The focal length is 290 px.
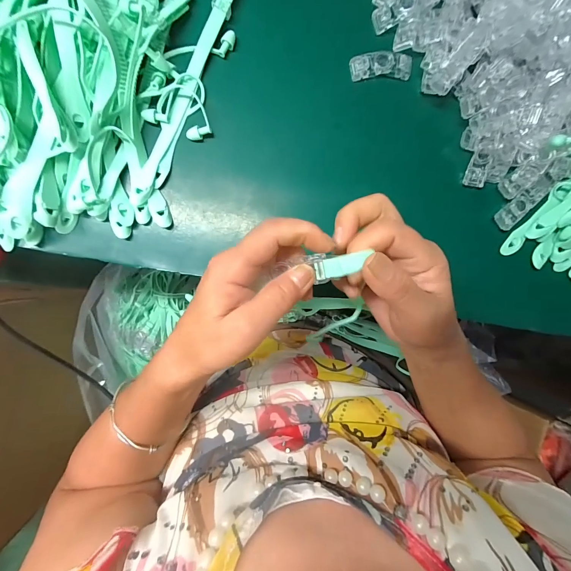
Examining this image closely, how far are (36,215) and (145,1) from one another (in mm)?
207

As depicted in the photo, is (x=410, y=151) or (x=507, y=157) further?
(x=410, y=151)

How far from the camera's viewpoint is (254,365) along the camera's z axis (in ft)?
1.185

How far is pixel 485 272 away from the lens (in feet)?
1.058

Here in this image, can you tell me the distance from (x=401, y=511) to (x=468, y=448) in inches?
5.12

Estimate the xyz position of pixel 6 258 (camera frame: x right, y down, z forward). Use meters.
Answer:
(-0.925, -0.090, 0.971)

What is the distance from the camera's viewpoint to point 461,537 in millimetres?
165

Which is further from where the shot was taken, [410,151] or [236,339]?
[410,151]

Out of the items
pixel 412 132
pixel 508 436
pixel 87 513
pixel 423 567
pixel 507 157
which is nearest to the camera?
pixel 423 567

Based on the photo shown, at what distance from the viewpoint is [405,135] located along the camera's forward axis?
1.051 feet

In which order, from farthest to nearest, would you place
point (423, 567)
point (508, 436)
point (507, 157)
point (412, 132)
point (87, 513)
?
point (412, 132) → point (507, 157) → point (508, 436) → point (87, 513) → point (423, 567)

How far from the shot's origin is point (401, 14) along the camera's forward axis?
27.8cm

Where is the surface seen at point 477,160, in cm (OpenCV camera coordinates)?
(18.9, -12.3, 29.0)

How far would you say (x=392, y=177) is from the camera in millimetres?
346

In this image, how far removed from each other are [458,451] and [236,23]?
1.482ft

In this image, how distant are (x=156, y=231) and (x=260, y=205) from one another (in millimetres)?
103

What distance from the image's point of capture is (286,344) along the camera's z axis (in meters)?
0.367

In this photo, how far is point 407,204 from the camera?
35.3 cm

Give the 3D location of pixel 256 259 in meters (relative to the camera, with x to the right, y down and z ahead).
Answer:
(-0.016, -0.015, 0.168)

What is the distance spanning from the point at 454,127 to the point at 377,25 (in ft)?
0.407

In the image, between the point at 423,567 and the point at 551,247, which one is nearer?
the point at 423,567

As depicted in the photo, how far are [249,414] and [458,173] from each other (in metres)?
0.325

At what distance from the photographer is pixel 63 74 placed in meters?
0.234
